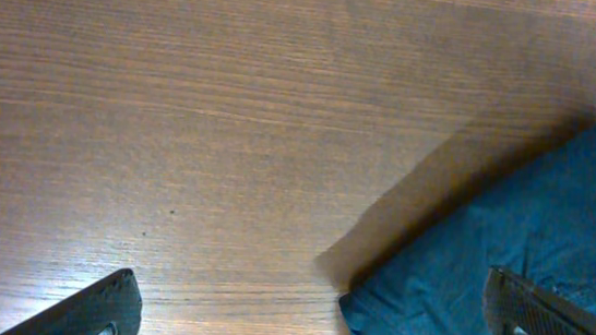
The photo places the surface at (329, 62) at a depth of 11 in.
Measured from the camera, the surface at (511, 218) is 10 in away.
Relative to the camera, the surface at (593, 259) sits at a depth of 9 in.
Looking through the camera, the surface at (563, 159) is about 10 in away.
distance from the surface at (336, 45) to the surface at (511, 218) is roughly 7 in
Measured from the camera, the surface at (336, 45) is 11 in away.
Judging by eye, the surface at (379, 178) is 12 in from the camera.
